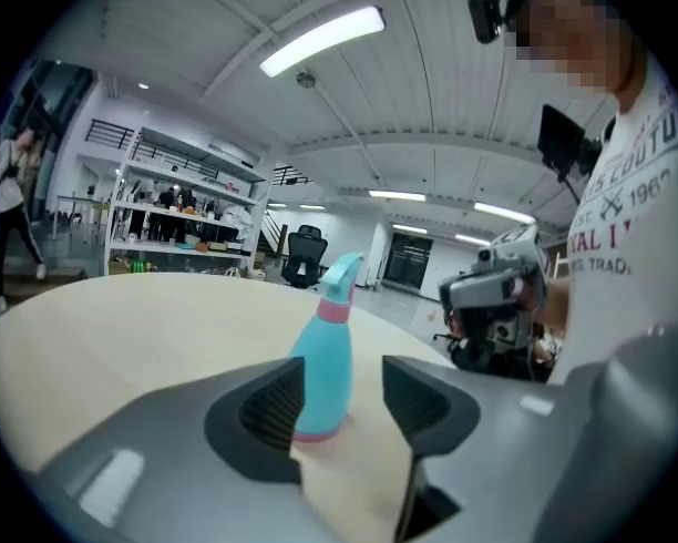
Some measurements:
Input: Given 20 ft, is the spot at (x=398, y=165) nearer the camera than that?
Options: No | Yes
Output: Yes
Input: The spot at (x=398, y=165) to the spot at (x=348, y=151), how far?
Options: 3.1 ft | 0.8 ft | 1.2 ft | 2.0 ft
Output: 3.1 ft
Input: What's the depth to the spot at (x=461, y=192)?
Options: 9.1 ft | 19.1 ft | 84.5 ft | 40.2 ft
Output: 9.1 ft
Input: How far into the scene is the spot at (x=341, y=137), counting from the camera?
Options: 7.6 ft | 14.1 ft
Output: 7.6 ft
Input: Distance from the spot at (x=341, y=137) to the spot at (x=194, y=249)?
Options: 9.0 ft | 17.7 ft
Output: 9.0 ft
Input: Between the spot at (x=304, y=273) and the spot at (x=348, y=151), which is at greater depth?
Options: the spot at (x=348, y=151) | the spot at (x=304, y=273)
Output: the spot at (x=348, y=151)
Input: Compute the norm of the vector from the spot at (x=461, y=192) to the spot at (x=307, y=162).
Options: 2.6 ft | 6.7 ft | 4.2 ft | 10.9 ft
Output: 10.9 ft
